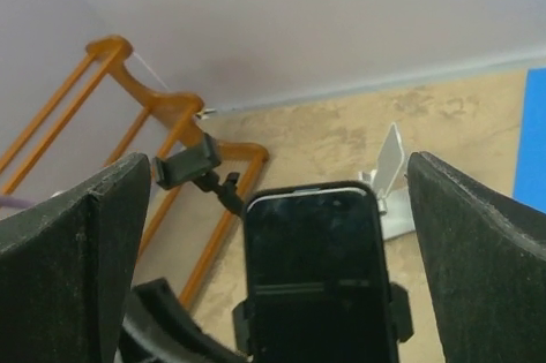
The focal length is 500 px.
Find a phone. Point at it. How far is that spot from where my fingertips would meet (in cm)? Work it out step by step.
Where the fingertips would meet: at (278, 162), depth ≈ 15.0 cm
Phone: at (316, 307), depth ≈ 25.5 cm
Ahead = object depth - fingertip depth = 25.5 - 15.0 = 10.5 cm
Right of the fingertips ≈ 1.8 cm
Down from the fingertips ≈ 8.5 cm
Straight-line distance = sqrt(ahead^2 + right^2 + down^2) = sqrt(10.5^2 + 1.8^2 + 8.5^2) = 13.6 cm
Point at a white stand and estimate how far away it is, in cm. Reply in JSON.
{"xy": [391, 157], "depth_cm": 56.4}
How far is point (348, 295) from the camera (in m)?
0.252
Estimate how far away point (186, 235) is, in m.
0.829
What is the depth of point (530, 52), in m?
0.687
